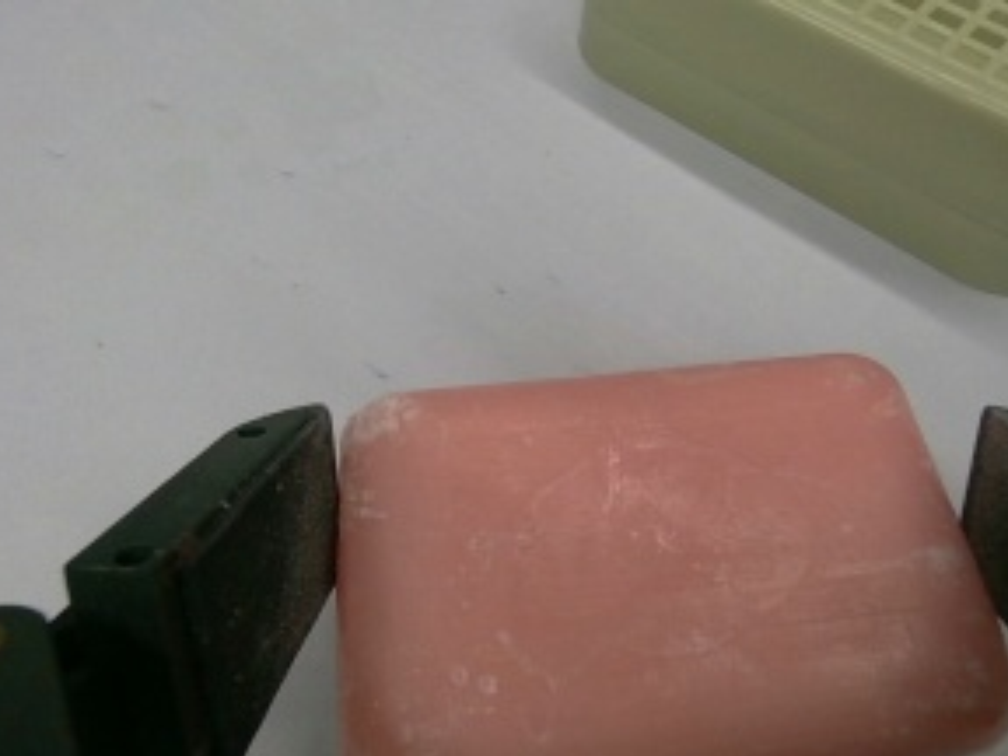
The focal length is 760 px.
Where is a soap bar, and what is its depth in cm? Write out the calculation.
Location: (666, 614)
Edges: (342, 624), (967, 549)
Size in pixels = √((967 − 342)² + (624 − 549)²) = 629 px
Actual size ≈ 6.6 cm
Distance from the camera = focal length × actual size / size in pixels = 760 × 6.6 / 629 = 8.0 cm
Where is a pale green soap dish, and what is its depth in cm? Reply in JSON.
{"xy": [981, 120], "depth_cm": 12.6}
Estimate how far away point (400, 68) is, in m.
0.171
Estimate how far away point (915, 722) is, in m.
0.073
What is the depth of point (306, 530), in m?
0.083
